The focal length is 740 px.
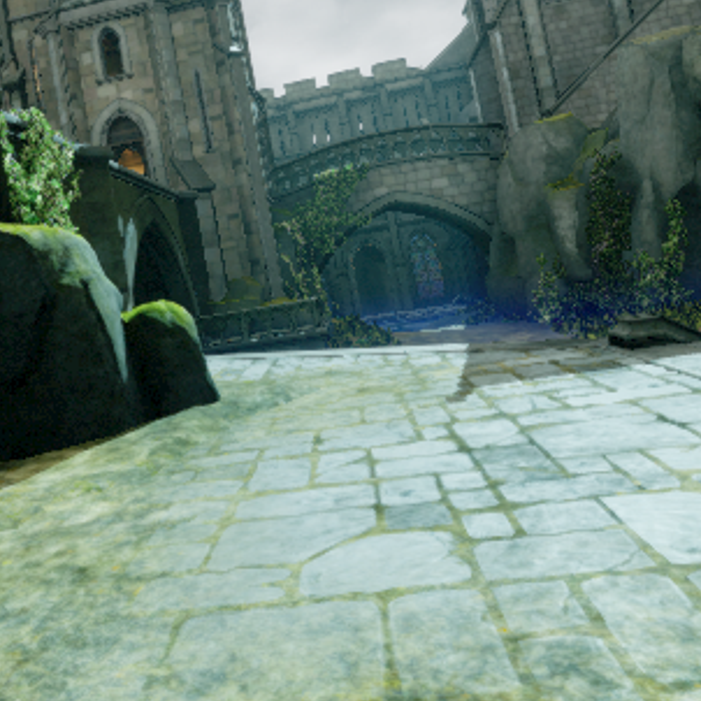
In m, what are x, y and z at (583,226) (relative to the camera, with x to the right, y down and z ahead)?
(7.06, -4.13, 25.24)

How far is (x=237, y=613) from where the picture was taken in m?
3.98

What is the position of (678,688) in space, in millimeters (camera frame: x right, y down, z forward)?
(1084, 1139, 3100)

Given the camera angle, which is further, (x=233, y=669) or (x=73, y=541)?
(x=73, y=541)

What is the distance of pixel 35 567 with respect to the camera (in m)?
4.93

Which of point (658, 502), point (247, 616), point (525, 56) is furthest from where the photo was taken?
point (525, 56)

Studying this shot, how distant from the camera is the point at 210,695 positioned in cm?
324

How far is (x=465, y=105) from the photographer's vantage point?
4999 centimetres

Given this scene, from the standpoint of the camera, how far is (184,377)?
9.75 metres

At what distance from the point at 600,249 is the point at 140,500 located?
2136 cm

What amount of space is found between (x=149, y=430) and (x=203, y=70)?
2036 cm

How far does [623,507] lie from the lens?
4922 millimetres

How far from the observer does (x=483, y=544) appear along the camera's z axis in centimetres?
458

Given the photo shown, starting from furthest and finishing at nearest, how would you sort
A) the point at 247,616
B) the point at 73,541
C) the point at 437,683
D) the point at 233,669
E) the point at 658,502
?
the point at 73,541 > the point at 658,502 > the point at 247,616 > the point at 233,669 > the point at 437,683

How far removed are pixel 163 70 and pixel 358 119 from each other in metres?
30.0

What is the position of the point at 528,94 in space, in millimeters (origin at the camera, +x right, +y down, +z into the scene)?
(7082, -10792, 31783)

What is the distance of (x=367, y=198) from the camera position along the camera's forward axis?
29309mm

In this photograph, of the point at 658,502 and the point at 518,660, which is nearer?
the point at 518,660

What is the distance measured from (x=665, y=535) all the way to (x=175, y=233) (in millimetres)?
19564

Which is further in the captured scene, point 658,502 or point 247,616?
point 658,502

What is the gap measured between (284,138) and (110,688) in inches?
1951

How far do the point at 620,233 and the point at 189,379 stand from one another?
1863 cm

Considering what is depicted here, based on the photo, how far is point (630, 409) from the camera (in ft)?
24.0
